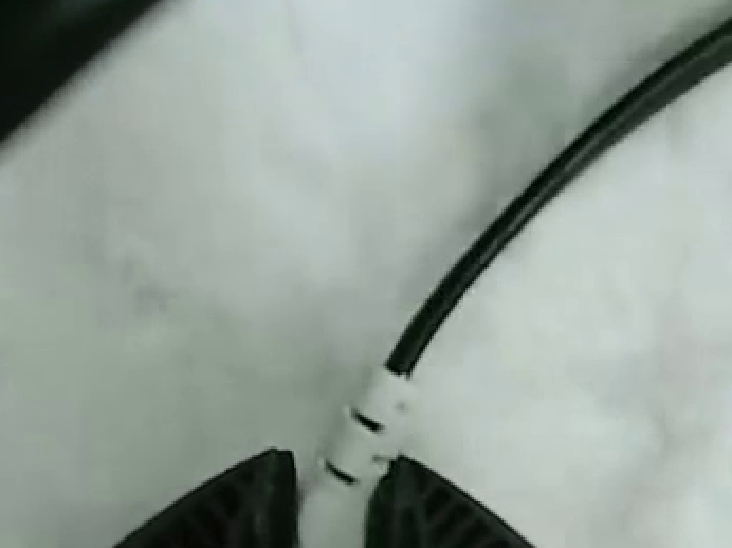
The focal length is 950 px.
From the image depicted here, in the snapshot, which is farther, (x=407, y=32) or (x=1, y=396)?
(x=1, y=396)

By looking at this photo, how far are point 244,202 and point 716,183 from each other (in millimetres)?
59

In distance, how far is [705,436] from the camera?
0.114 metres

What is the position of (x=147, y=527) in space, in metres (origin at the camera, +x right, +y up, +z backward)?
(-0.027, -0.031, -0.116)

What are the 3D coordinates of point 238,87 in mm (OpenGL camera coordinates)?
(-17, 24, -127)

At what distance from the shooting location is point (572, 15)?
0.114 meters

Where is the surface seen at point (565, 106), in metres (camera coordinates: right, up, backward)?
(0.024, 0.020, -0.115)

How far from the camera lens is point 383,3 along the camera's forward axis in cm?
12.0

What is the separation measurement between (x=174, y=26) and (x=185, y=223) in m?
0.025

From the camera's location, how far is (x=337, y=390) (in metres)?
0.127

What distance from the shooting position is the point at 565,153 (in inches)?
4.53

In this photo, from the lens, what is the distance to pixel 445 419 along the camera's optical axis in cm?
12.3

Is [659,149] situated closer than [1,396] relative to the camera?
Yes

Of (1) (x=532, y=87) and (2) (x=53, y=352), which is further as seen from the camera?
(2) (x=53, y=352)

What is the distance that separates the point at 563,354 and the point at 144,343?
2.29 inches

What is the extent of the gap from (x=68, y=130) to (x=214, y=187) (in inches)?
0.90

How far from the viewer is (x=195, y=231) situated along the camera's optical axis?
0.131 m

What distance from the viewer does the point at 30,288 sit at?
0.139 metres

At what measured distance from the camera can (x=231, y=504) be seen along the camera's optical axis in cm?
12.3

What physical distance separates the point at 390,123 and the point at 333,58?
0.036ft

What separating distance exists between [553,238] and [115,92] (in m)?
0.062
